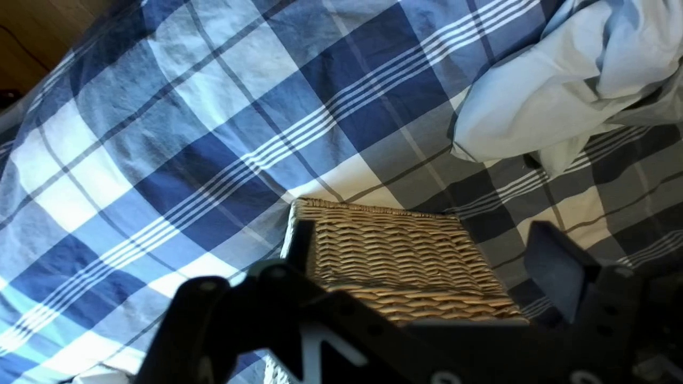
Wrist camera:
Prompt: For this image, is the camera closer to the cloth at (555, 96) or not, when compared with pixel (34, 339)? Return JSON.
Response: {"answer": true}

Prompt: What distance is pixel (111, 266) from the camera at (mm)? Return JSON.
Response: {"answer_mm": 679}

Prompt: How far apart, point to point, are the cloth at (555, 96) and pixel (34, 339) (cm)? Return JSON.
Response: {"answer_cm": 100}

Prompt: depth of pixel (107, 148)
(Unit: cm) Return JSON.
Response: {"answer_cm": 57}

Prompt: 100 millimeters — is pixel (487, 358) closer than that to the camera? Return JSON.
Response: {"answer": true}

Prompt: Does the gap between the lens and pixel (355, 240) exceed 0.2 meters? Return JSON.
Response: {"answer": true}

